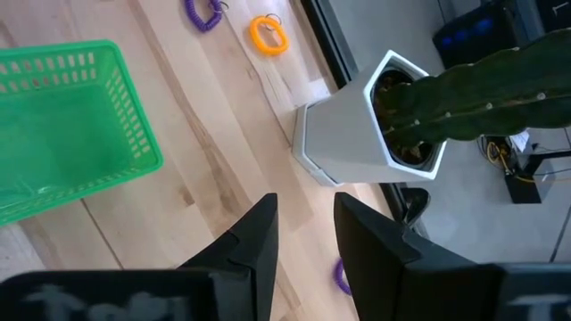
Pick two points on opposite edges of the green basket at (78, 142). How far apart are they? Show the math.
True size ≈ 11.2 cm
Edge pixels: (30, 48), (83, 196)
Size in pixels = √((83 − 30)² + (196 − 48)²) = 157 px
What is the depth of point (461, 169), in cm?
239.0
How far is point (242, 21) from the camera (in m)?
0.374
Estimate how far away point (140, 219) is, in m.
0.279
